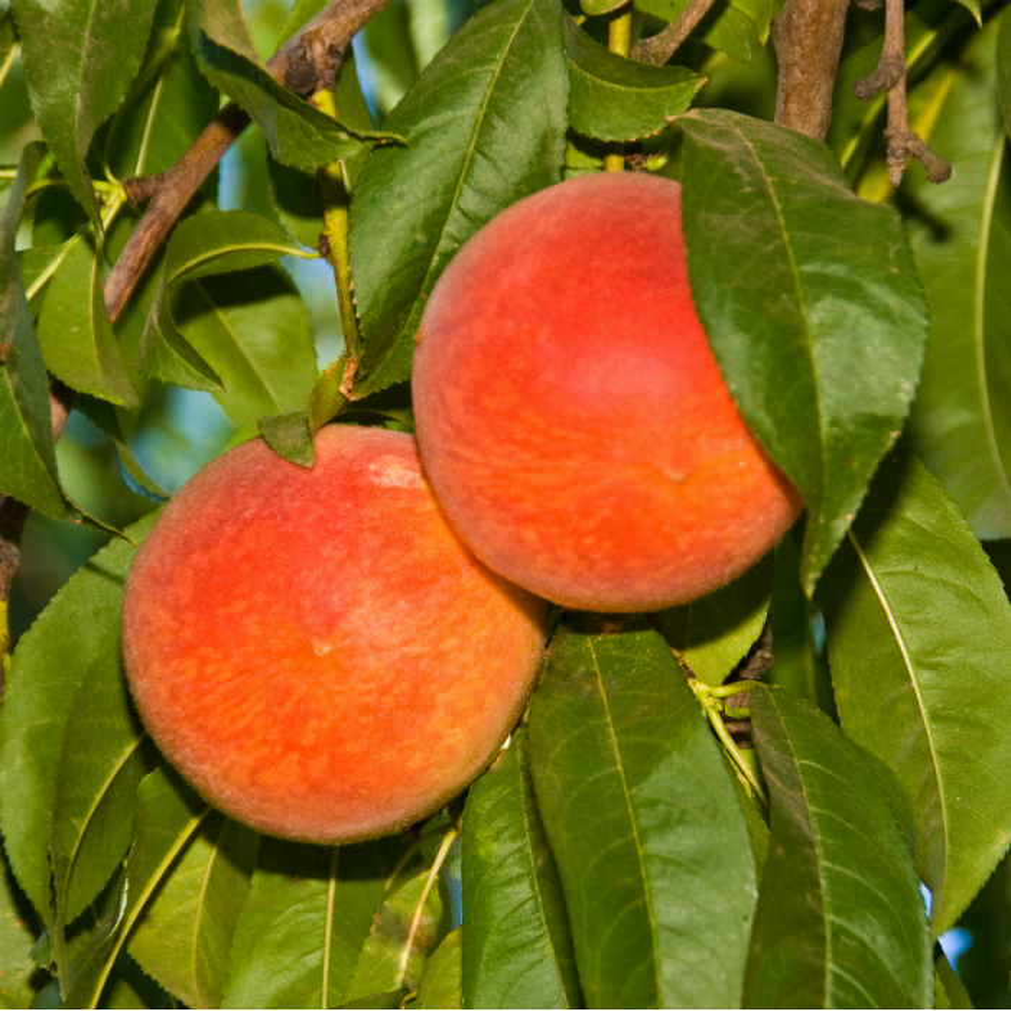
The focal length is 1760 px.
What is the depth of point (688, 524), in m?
0.293
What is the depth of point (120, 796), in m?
0.369
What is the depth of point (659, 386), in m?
0.283
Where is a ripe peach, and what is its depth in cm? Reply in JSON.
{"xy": [591, 406], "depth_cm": 28.6}
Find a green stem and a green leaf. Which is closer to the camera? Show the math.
Green stem: at (338, 233), depth ≈ 36.3 cm
Green leaf: at (800, 309), depth ≈ 27.3 cm
Depths: 27.3 < 36.3
Closer to the camera: green leaf
